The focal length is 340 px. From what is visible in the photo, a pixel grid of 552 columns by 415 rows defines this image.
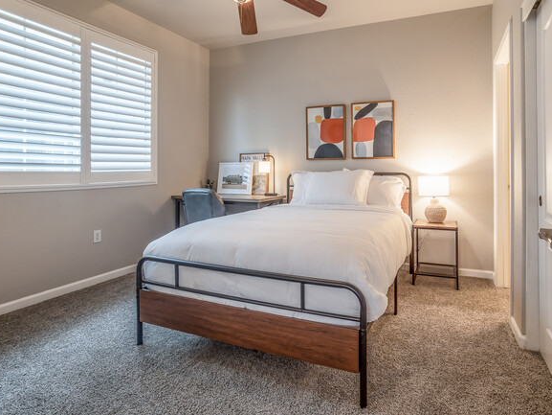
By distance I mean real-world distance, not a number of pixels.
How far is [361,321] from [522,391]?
0.93m

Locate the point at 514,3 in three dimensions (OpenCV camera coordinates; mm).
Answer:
(1616, -1382, 2304)

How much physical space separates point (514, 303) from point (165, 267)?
2276mm

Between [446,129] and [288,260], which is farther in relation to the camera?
[446,129]

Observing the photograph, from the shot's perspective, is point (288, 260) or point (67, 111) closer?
point (288, 260)

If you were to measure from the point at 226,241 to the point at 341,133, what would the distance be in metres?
2.60

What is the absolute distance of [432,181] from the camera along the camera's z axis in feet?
11.1

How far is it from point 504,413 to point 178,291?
173cm

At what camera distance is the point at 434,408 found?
155 cm

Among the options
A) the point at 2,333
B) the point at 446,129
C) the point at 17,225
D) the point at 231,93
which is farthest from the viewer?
the point at 231,93

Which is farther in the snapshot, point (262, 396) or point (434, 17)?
point (434, 17)

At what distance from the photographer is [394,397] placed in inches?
64.7

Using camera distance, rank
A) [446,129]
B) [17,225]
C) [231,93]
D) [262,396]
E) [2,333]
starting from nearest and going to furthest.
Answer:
1. [262,396]
2. [2,333]
3. [17,225]
4. [446,129]
5. [231,93]

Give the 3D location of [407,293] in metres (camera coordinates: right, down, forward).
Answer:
(1.20, 0.78, 3.12)

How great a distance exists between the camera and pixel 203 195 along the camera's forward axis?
3.45 m

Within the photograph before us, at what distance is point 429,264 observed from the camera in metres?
3.57

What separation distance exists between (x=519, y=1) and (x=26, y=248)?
4.02 metres

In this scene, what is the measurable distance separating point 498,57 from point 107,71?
365cm

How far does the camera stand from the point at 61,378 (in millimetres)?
1858

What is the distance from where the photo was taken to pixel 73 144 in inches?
125

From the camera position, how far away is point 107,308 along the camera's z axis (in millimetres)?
2832

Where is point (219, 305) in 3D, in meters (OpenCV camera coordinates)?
(-0.30, 0.53, 1.87)

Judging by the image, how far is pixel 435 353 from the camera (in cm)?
205
